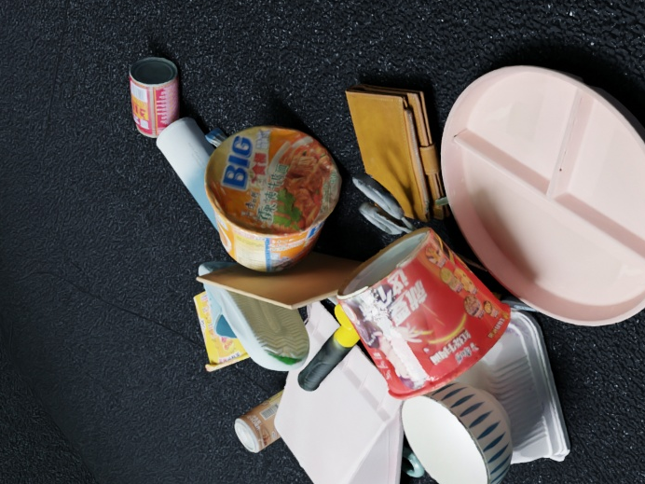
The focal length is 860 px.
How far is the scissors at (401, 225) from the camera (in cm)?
84.2
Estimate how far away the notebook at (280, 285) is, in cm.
100.7
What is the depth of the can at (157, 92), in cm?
119.1
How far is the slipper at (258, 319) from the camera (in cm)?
107.3
